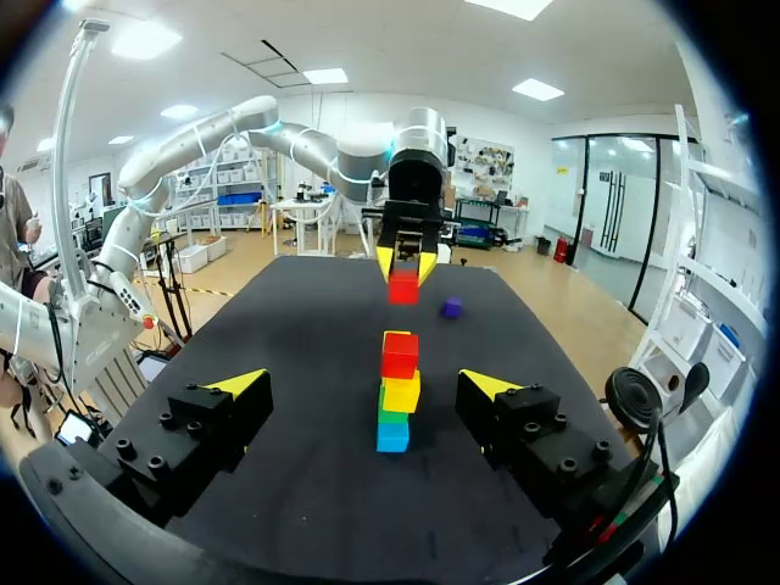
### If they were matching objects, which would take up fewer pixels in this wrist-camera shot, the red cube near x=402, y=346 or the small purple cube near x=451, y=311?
The small purple cube.

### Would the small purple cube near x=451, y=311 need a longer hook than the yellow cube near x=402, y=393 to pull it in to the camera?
Yes.

